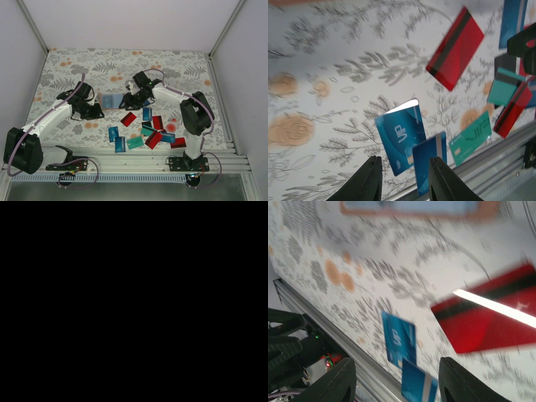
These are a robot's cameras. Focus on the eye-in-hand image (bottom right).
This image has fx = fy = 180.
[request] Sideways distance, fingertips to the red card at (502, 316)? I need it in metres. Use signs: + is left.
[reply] -0.071
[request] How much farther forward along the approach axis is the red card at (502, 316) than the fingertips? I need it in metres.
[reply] 0.039
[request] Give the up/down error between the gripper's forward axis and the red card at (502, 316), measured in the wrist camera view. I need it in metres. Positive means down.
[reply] -0.009
